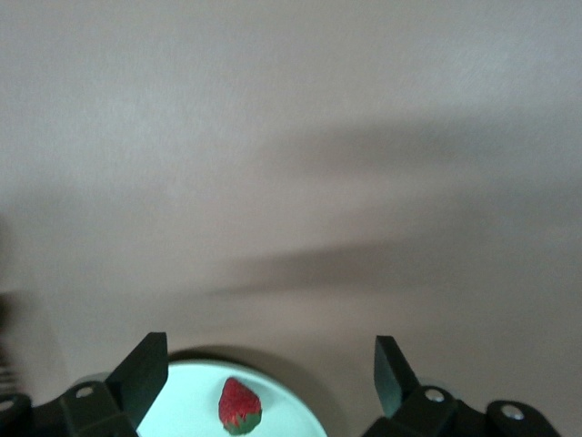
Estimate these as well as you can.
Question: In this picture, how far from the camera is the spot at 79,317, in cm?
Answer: 26.2 centimeters

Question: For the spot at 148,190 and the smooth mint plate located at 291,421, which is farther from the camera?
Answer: the smooth mint plate located at 291,421

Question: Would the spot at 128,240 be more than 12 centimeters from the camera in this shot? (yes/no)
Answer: yes

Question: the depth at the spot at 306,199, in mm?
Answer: 240 millimeters

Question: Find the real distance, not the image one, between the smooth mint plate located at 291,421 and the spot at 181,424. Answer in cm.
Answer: 8.9 centimeters

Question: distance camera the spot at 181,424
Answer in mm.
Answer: 282 millimeters

